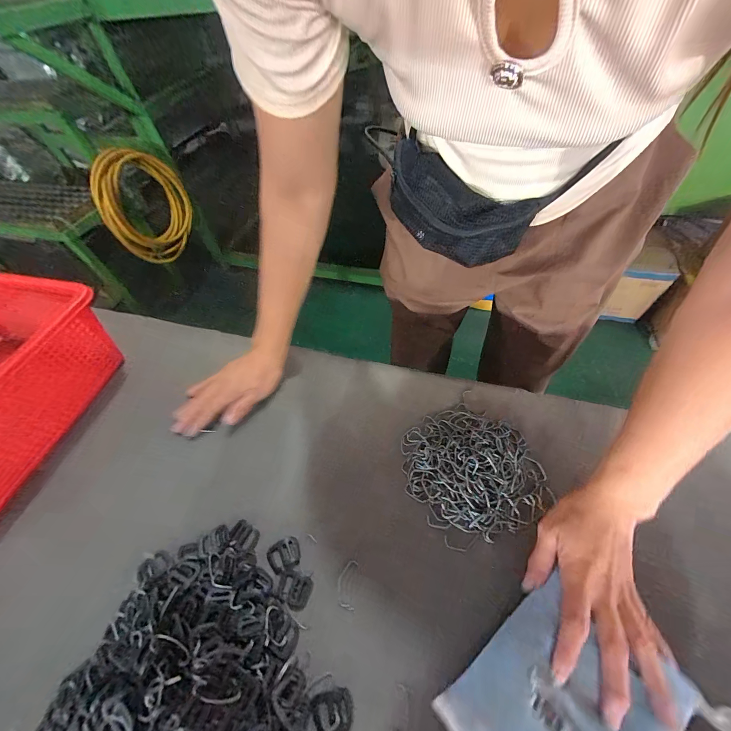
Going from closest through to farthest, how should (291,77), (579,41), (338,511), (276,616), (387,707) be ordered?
(579,41)
(291,77)
(387,707)
(276,616)
(338,511)

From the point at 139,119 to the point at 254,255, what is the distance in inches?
26.35

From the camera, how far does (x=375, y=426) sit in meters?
0.403

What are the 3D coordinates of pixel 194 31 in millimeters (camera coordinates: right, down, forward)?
(-672, -1313, 1218)

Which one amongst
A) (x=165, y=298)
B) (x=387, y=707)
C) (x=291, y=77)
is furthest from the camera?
(x=165, y=298)

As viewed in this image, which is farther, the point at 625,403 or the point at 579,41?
the point at 625,403

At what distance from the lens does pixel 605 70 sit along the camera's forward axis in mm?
162

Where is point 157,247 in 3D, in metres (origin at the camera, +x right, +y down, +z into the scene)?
(-0.936, -0.531, 1.394)

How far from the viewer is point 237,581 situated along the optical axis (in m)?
0.304

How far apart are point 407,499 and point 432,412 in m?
0.114

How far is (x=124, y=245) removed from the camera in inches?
46.15

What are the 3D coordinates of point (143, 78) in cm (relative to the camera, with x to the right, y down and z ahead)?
(-76.7, -98.9, 106.8)

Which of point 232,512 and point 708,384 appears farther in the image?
point 232,512

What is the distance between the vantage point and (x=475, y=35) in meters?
0.170

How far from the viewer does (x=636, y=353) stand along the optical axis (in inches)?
46.41

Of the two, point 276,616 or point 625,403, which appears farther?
point 625,403

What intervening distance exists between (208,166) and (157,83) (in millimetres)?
311

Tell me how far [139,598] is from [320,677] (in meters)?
0.191

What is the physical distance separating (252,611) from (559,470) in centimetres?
35.6

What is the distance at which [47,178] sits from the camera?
64.48 inches

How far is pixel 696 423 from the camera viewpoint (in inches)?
9.62

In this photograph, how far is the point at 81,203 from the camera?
1095 mm

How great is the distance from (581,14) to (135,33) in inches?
60.95
